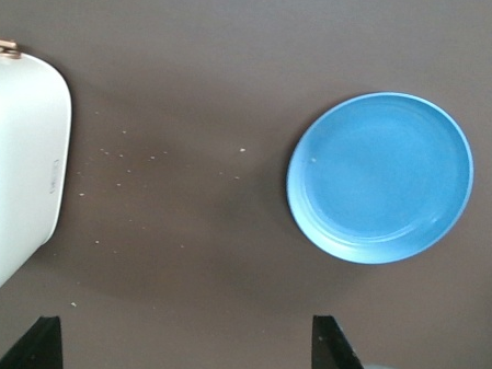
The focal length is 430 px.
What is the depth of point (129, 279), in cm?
54.3
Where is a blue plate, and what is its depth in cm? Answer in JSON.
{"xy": [378, 177], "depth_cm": 48.0}
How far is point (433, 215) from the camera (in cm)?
47.9
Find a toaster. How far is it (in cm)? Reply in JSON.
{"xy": [3, 171], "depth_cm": 34.5}
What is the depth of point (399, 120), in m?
0.456
